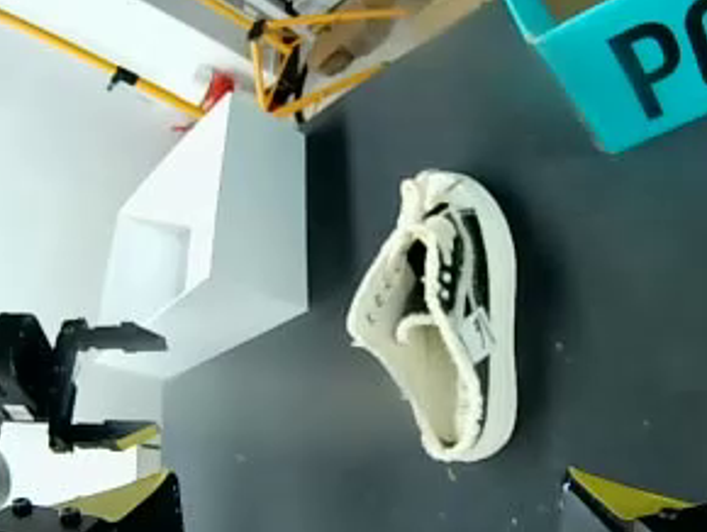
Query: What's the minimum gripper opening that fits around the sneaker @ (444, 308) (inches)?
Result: 5.5 inches
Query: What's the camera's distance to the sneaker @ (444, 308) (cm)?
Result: 37.9 centimeters
